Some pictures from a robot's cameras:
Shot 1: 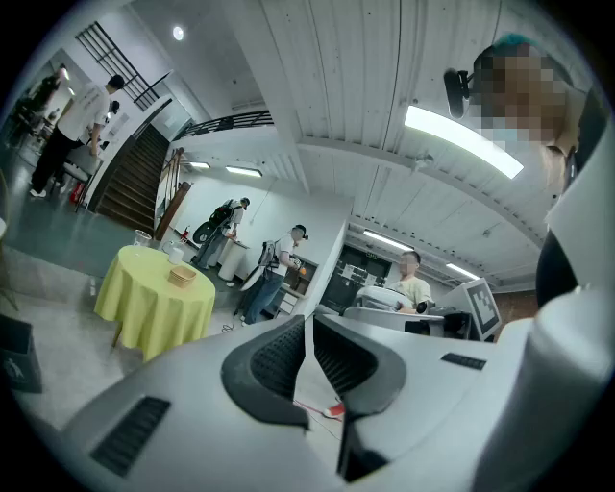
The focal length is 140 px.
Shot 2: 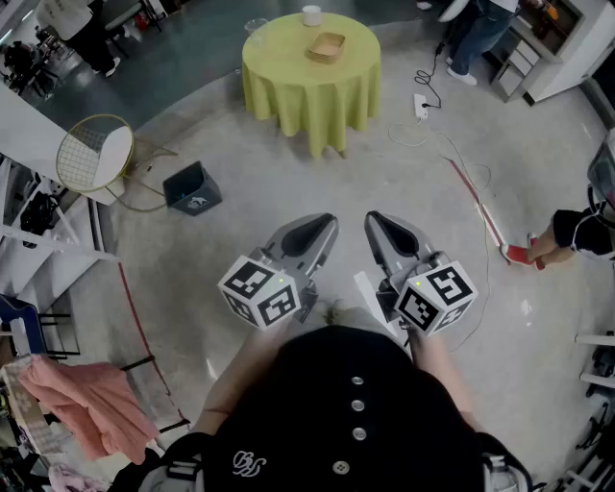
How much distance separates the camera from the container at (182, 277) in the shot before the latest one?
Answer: around 54 centimetres
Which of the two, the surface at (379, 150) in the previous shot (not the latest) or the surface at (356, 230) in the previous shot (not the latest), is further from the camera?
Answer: the surface at (356, 230) in the previous shot (not the latest)
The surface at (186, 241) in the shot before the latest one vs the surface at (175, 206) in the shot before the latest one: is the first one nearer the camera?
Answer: no
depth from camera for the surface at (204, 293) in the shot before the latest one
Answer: around 66 centimetres
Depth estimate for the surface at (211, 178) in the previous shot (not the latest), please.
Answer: around 397 centimetres
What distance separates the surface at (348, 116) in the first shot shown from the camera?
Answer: around 132 centimetres
